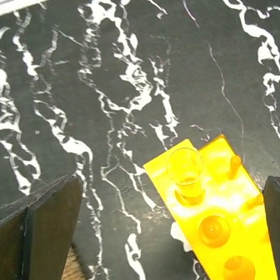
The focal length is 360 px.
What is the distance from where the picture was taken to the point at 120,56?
0.389 metres

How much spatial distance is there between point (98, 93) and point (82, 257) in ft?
0.533

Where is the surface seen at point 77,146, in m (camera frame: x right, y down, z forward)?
(-0.061, 0.006, 0.376)

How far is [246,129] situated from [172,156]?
120 mm

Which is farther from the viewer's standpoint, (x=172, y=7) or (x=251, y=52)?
(x=172, y=7)

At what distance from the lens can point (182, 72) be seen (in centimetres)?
37.3

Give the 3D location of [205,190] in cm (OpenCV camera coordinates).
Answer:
(4.7, 3.6, 25.4)

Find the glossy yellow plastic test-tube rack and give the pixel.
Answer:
[223,246]

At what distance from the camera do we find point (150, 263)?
1.107ft

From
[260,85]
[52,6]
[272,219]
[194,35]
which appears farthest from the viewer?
[52,6]

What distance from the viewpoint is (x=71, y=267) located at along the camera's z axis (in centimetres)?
33.2

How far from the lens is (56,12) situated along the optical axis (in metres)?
0.415

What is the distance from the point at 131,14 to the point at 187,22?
0.206 ft

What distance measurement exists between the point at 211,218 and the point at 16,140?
232mm

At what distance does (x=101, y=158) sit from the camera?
1.209ft

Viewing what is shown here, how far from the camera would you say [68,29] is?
16.06 inches

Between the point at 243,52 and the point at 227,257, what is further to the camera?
the point at 243,52

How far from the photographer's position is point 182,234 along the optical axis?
1.108 ft
